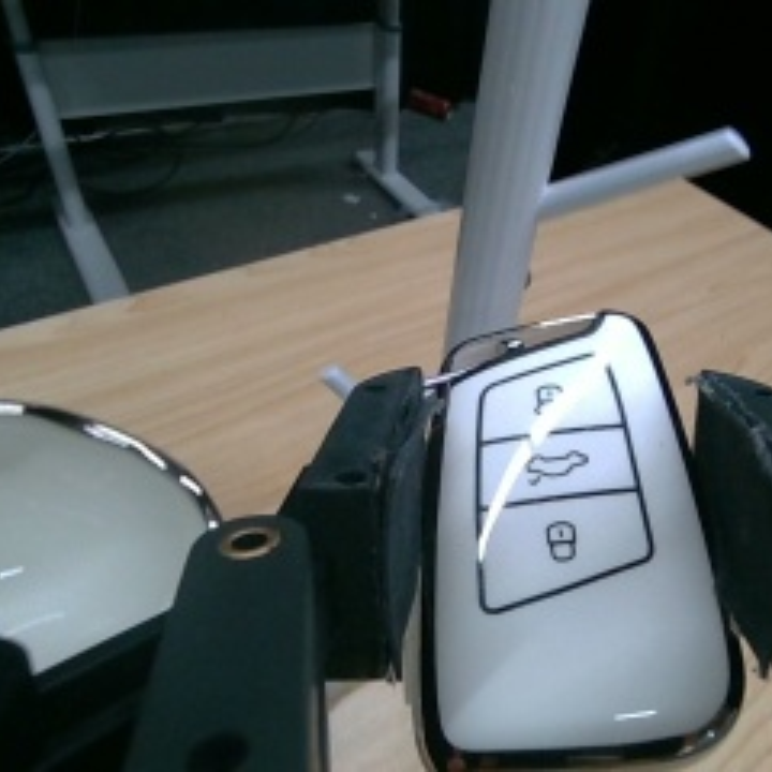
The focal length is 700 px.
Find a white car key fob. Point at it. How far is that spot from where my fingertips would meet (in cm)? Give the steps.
Where the fingertips would meet: pixel (555, 426), depth ≈ 11.2 cm
White car key fob: pixel (580, 651), depth ≈ 8.2 cm
Forward = object depth − fingertip depth = 8.2 − 11.2 = -3.0 cm
Right of the fingertips ≈ 0.0 cm
Down from the fingertips ≈ 2.5 cm
Total distance = √(forward² + right² + down²) = √((-3.0)² + 0.0² + 2.5²) = 3.9 cm
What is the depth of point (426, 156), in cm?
216.5
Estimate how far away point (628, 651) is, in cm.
8.1
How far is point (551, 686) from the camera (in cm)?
8.0
